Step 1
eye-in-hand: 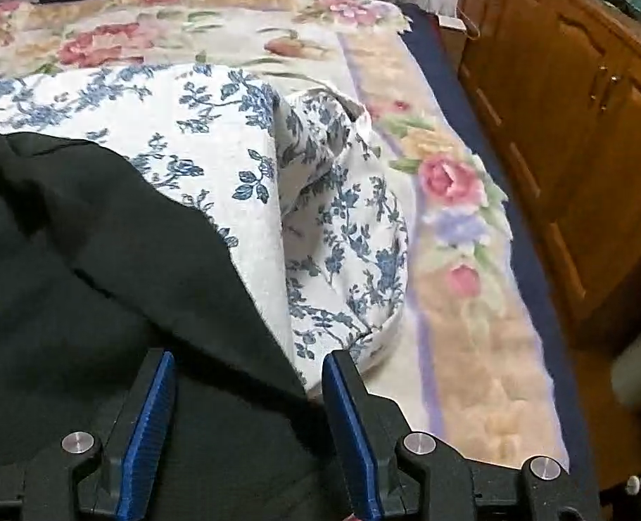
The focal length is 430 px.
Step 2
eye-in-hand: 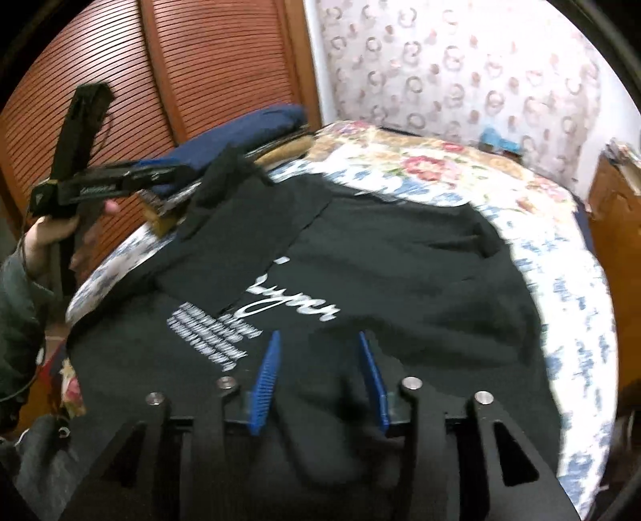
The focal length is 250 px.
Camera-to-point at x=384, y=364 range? About 83 mm from the camera.
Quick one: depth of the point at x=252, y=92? Its depth is about 882 mm.
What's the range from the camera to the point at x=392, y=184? I'd estimate 752 mm.
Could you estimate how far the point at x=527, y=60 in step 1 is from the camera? I'd estimate 1213 mm.
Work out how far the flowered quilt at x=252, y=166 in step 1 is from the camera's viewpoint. Approximately 197 mm.
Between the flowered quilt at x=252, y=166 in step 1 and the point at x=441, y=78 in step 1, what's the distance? About 865 mm apart.
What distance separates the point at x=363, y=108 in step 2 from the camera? It's 1713 mm away.
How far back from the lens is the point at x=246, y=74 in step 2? 804 mm, roughly.
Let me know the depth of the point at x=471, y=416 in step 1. It's about 426 mm away.
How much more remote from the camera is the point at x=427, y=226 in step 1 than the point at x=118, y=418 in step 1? Around 505 mm deeper.
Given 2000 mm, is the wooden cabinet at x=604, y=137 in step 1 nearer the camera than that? Yes
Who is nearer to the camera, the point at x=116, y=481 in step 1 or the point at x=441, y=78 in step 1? Going with the point at x=116, y=481 in step 1.
